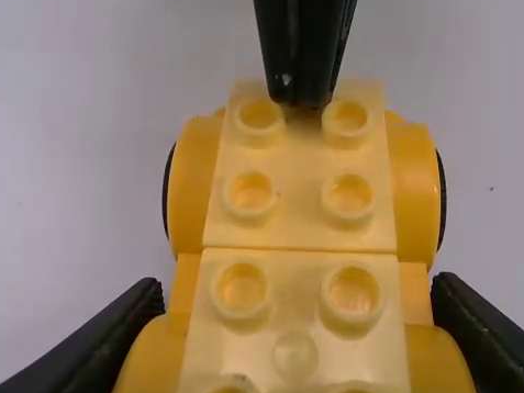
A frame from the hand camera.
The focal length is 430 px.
What distance is the block at pixel (291, 326) from the camera at in cm? Return JSON.
=> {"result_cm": 6.1}
